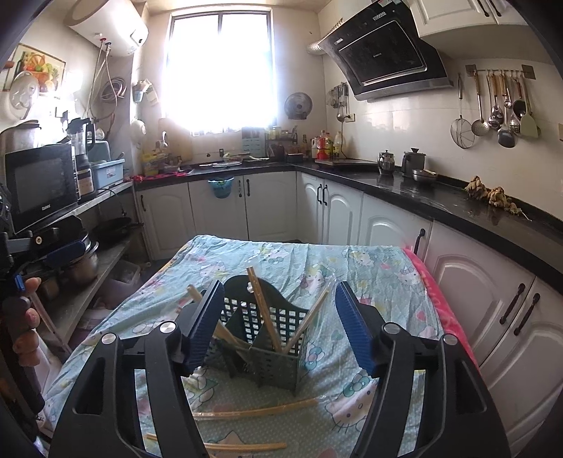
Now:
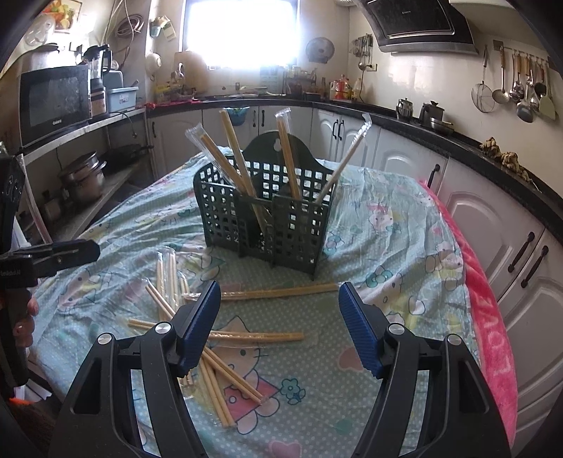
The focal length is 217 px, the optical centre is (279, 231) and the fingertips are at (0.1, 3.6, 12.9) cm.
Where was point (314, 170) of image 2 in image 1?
[287, 309]
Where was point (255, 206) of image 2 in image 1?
[236, 349]
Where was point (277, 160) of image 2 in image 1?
[252, 299]
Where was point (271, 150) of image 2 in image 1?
[245, 291]
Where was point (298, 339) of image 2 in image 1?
[283, 447]
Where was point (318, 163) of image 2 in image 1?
[290, 304]
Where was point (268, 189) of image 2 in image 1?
[248, 320]
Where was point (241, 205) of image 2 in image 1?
[224, 348]
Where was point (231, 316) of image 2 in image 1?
[228, 431]
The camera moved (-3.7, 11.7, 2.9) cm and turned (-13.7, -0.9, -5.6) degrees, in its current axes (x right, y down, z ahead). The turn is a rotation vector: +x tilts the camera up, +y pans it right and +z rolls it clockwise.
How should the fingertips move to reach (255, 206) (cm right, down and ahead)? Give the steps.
In image 1: (236, 349)
Lens distortion: too large to triangulate
Depth ≈ 25.4 cm
Right of the camera = (x − centre x) × depth ÷ focal length = (255 − 279) × 25.4 ÷ 217 = -2.8 cm
Down from the camera = (y − centre y) × depth ÷ focal length = (206 − 231) × 25.4 ÷ 217 = -2.9 cm
From the fingertips = (right, down, depth) − fingertips = (-2.8, -2.9, 25.4) − (0.1, 3.6, 12.9) = (-2.9, -6.5, 12.5) cm
Between the fingers? no
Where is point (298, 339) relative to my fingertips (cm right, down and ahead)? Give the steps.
In image 1: (283, 447)
Lens distortion: too large to triangulate
Depth ≈ 20.3 cm
Right of the camera ≈ 2.0 cm
Down from the camera ≈ 11.1 cm
From the fingertips = (right, down, depth) − fingertips = (2.0, 11.1, 20.3) − (0.1, 3.6, 12.9) = (1.9, 7.5, 7.4) cm
Between the fingers? no
